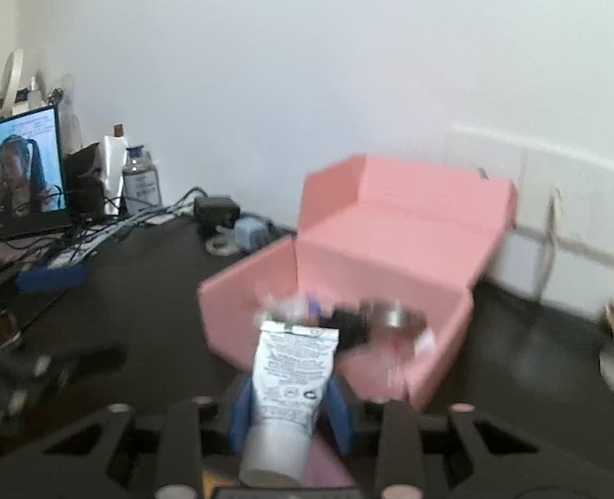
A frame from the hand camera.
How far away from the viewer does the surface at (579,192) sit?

~31.9 centimeters

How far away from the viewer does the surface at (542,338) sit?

~31.0 centimeters

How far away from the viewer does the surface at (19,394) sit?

~12.3 centimeters

